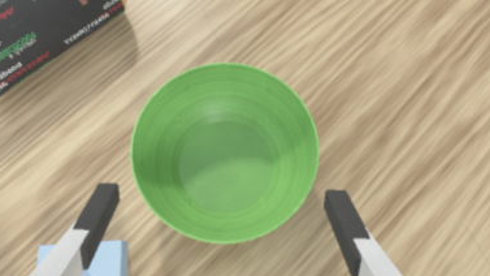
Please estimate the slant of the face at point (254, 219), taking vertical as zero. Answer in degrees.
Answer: 40°.
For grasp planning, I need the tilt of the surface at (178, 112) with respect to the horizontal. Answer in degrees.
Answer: 57°.
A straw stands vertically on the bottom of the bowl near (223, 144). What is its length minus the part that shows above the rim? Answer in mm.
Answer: 45 mm.
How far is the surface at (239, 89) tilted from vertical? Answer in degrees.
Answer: 25°.
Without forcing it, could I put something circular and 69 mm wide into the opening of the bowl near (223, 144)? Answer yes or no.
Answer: Yes.
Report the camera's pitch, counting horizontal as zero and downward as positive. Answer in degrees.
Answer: 70°.
